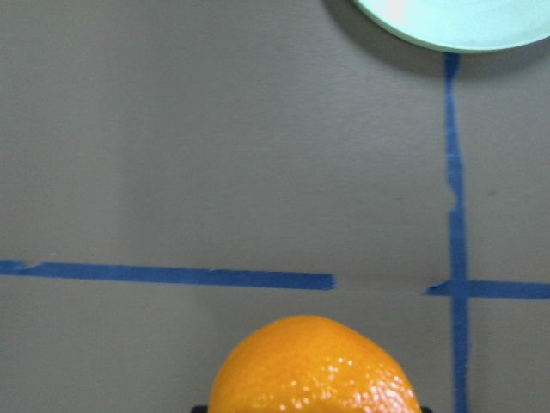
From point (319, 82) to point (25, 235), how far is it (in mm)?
215

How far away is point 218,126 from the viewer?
10.15 inches

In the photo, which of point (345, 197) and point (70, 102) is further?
point (70, 102)

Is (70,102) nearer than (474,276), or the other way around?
(474,276)

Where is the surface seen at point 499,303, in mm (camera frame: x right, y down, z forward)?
(131, 57, 232)

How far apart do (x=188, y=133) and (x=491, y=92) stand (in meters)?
0.194

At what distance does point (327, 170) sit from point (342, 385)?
0.138m

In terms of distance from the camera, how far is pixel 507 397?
0.737 ft

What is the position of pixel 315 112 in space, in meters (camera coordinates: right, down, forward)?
(0.025, -0.059, 0.254)

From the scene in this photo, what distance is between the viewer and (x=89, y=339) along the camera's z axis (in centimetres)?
24.7

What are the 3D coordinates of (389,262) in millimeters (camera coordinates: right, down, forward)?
(69, 35, 240)

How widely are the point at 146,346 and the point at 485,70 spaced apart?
273 millimetres

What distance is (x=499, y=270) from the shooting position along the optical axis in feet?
0.771

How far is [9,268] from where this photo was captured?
0.256 m

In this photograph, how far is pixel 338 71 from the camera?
0.256 metres

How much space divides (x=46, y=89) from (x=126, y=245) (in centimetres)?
12.2

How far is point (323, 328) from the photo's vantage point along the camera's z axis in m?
0.163

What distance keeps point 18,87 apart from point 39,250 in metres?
0.114

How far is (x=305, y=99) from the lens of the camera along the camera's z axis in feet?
0.840

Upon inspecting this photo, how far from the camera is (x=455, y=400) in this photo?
8.92 inches
